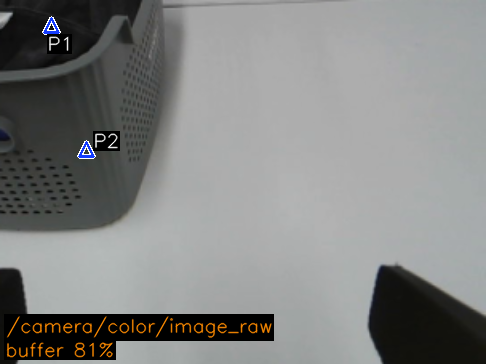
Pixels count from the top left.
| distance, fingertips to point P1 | 15.6 in |
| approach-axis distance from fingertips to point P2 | 8.8 in |
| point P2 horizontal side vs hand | left |
